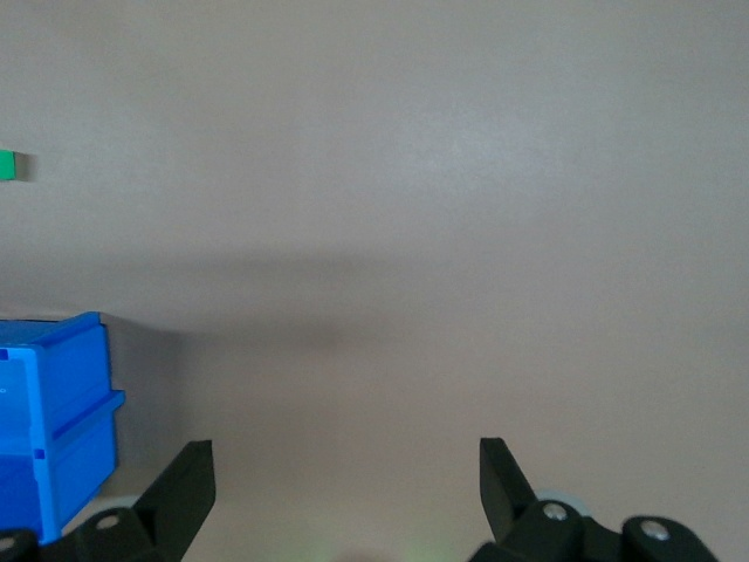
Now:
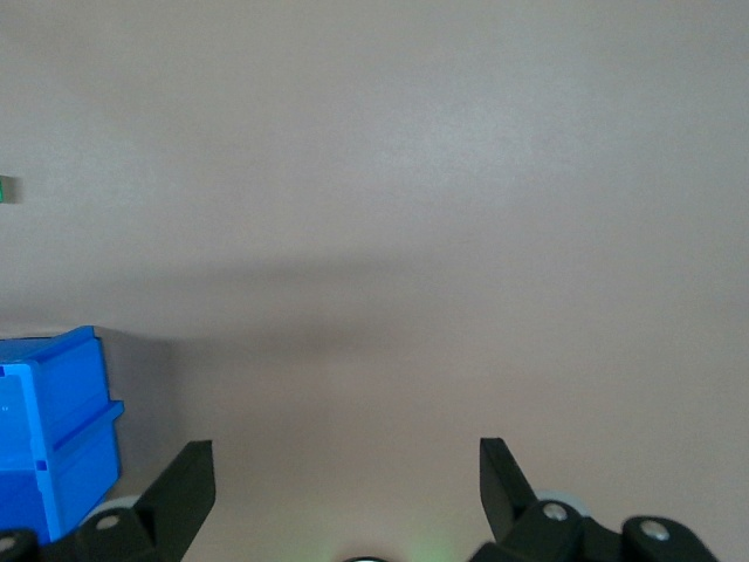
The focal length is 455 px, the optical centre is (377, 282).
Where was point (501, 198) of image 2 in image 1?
[527, 210]
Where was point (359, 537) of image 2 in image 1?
[357, 545]
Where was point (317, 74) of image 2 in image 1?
[349, 70]
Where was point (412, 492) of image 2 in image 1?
[414, 503]
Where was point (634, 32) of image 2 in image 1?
[677, 49]
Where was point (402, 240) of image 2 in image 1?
[422, 246]
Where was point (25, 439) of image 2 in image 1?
[21, 423]
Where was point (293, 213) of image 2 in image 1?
[313, 211]
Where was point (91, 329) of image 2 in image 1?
[98, 315]
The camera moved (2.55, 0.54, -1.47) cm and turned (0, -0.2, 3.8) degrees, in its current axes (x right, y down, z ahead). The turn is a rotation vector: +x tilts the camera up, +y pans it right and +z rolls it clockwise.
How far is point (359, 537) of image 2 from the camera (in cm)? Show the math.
In image 1: (357, 545)
Lens distortion: small
Corrected for the turn = (357, 545) rotated by (0, 0.2, -3.8) degrees = (376, 546)
Shift in x = 376 - 359 = 17 px
Pixels from centre = 376 - 377 = -1 px
Depth = (focal length * move right - pixels from centre * move ahead) / shift = (455 * 2.55 - (-1) * (-1.47)) / 17 = (1160.25 - 1.47) / 17 = 1158.78 / 17 = 68.2 cm
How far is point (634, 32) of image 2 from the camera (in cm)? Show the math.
In image 1: (677, 49)
Lens distortion: small
Corrected for the turn = (677, 49) rotated by (0, 0.2, -3.8) degrees = (663, 29)
Shift in x = 663 - 634 = 29 px
Pixels from centre = 663 - 377 = 286 px
Depth = (focal length * move right - pixels from centre * move ahead) / shift = (455 * 2.55 - 286 * (-1.47)) / 29 = (1160.25 - (-420.42)) / 29 = 1580.67 / 29 = 54.5 cm
